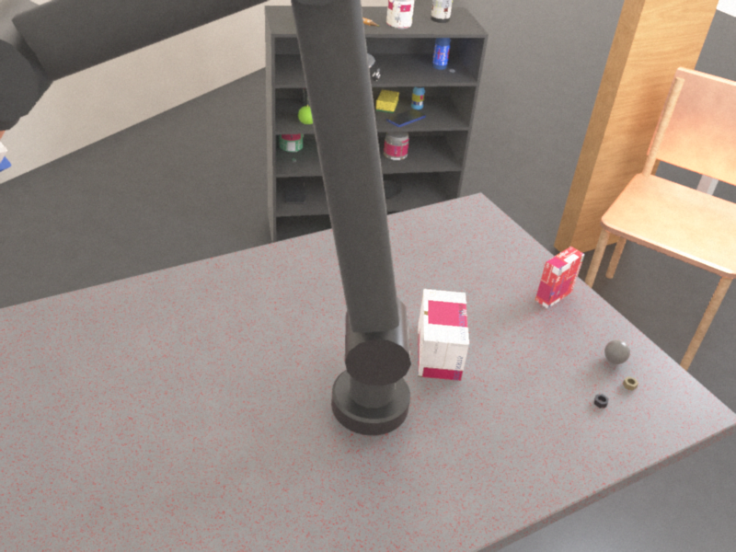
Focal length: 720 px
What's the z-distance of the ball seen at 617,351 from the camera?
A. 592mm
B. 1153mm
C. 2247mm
B
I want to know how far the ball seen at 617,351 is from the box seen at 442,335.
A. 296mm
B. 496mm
A
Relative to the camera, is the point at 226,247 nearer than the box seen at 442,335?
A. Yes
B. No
B
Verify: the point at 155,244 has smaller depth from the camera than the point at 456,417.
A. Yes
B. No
B
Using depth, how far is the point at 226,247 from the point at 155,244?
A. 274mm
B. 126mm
A
